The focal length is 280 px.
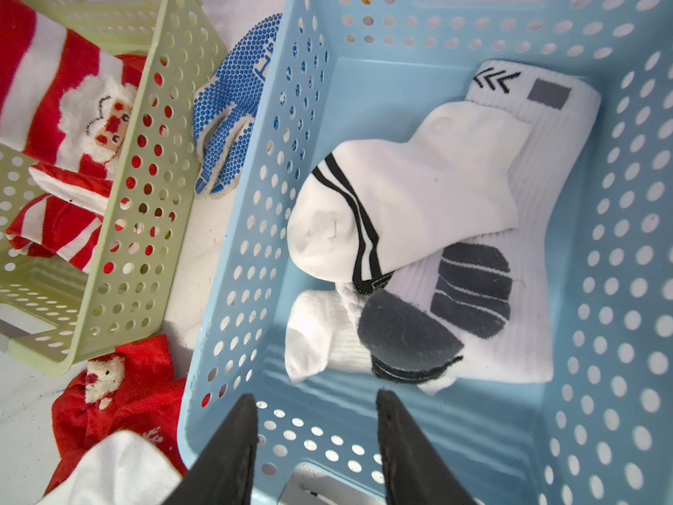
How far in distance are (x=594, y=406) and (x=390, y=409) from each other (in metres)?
0.137

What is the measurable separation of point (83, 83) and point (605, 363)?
374 mm

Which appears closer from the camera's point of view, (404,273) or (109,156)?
(404,273)

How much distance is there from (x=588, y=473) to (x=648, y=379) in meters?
0.053

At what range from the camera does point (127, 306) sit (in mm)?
214

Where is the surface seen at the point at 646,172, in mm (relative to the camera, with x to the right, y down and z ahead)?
(158, -38, 157)

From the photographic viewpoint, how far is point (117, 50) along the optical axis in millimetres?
296

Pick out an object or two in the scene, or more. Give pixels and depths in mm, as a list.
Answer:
- blue basket (635, 261): 152 mm

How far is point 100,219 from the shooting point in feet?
0.845

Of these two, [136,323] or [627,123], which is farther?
[136,323]

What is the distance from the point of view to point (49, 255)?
28.3cm

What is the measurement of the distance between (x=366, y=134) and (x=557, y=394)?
207 millimetres

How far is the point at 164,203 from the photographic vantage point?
226 millimetres

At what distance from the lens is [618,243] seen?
16.5 centimetres

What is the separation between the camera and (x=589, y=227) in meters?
0.188

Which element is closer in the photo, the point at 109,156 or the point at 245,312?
the point at 245,312

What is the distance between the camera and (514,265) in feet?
0.567

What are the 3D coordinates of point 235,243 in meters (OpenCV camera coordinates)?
(-0.059, -0.005, 0.160)
